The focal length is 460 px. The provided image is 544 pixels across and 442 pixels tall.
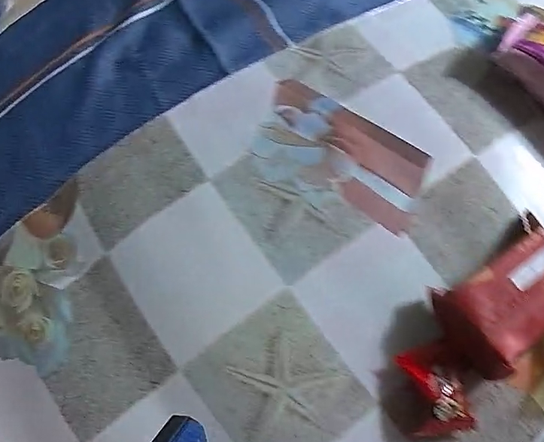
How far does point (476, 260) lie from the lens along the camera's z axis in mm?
208

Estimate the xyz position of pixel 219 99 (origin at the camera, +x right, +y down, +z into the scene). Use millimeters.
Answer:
(-30, -65, 242)

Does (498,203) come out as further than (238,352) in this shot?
Yes

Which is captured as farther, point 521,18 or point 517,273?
point 521,18

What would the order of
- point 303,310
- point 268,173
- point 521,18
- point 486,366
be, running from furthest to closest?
point 521,18 > point 268,173 > point 303,310 > point 486,366

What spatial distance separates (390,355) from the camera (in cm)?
19.3

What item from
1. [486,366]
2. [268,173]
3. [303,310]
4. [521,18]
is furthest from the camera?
[521,18]

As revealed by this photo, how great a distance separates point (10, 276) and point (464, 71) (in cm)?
27.6

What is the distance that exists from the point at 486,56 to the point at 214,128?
0.17 m

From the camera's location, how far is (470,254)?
209 mm

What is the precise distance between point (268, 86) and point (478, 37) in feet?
0.46

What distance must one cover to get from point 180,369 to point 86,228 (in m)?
0.08

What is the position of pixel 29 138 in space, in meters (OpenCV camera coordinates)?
(-0.143, -0.051, 0.240)

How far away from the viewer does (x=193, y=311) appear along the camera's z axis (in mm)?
203

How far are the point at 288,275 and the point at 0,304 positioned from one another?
150 millimetres

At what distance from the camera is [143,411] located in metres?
0.19

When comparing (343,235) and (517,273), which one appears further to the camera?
(343,235)

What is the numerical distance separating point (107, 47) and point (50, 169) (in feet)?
0.27

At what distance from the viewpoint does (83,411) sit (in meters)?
0.19

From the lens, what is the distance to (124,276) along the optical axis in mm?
209

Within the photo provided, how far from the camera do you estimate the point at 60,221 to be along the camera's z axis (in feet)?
0.72

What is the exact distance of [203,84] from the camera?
0.808 feet

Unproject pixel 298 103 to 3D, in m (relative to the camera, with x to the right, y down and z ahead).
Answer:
(0.012, -0.062, 0.241)
